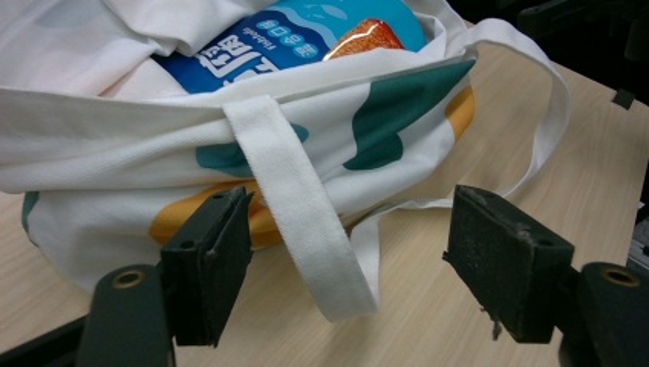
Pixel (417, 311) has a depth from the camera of 0.21 m.
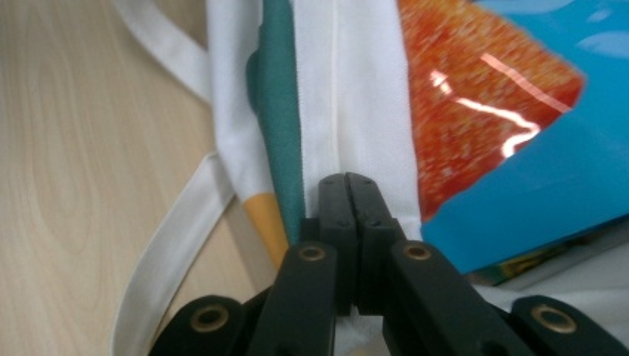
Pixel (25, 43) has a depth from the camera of 0.22 m.
